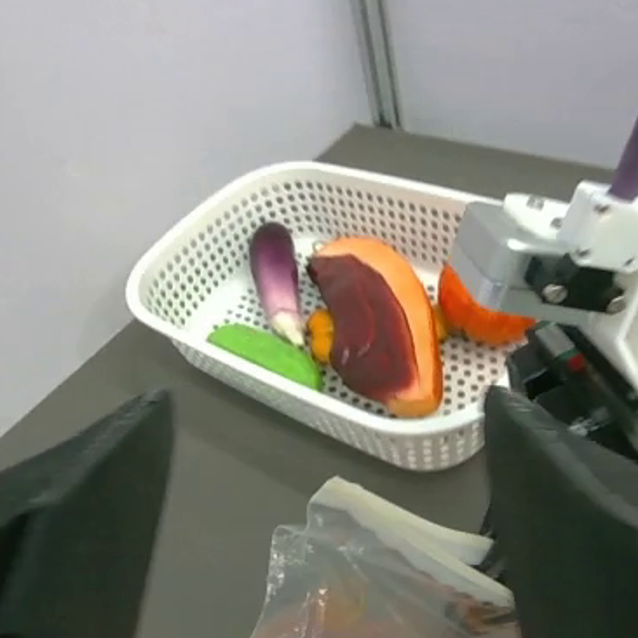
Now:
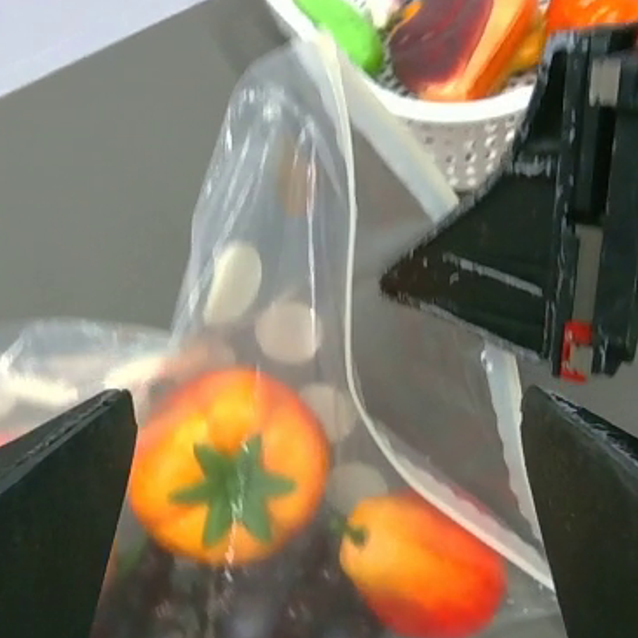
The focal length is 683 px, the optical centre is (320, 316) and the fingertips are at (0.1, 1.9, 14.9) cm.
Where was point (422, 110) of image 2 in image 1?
[410, 425]
